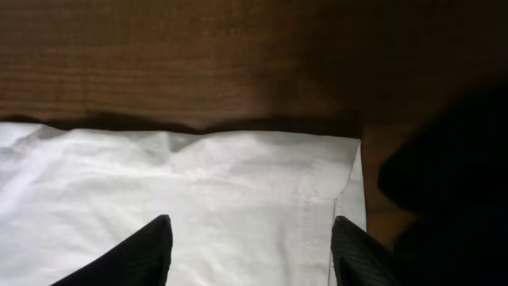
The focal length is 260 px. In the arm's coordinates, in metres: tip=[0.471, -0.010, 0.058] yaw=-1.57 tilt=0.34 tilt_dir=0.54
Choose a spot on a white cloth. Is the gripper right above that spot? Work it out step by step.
White cloth: at (252, 190)
Where the gripper would land: (270, 184)
Offset right in the picture ~ -0.011 m
Offset up in the picture ~ -0.005 m
Picture right, in the arm's axes = (cos(yaw), sin(yaw)) = (cos(-1.57), sin(-1.57)) = (0.001, -1.000)
Picture up, in the arm's axes = (-sin(yaw), cos(yaw)) = (1.000, 0.001)
Move = offset right * picture right + offset up * picture up = -0.011 * (0.001, -1.000) + (-0.005) * (1.000, 0.001) = (-0.005, 0.011) m
New position = tip + move = (0.471, -0.010) + (-0.005, 0.011) = (0.466, 0.001) m
Distance to move = sqrt((-0.005)**2 + 0.011**2) = 0.012 m
Lined up (within 0.02 m)? 0.012 < 0.02, so yes
